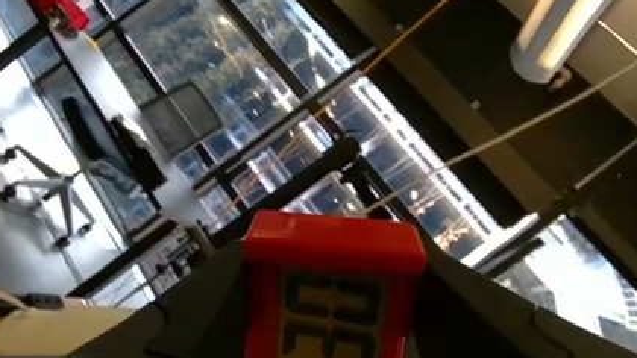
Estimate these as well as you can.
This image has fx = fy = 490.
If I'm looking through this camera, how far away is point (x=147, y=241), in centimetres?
Its depth is about 209.2 centimetres.
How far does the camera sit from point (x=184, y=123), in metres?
Looks like 3.045 metres.
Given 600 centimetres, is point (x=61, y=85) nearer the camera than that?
yes
